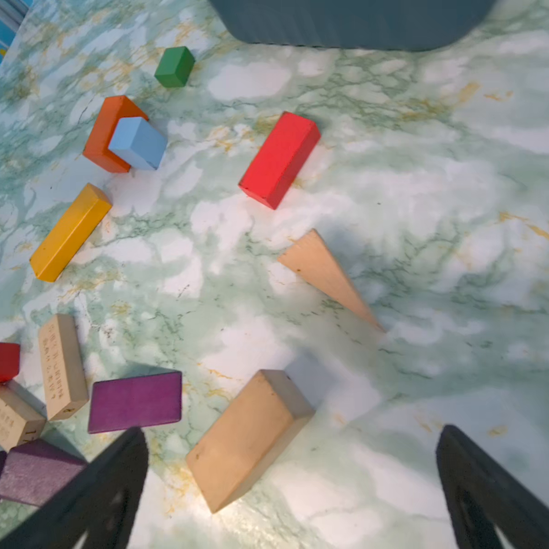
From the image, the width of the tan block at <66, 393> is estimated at 0.031 m.
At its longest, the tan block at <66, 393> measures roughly 0.076 m.
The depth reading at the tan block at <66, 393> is 0.223 m.
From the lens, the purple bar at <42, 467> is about 0.211 m away.
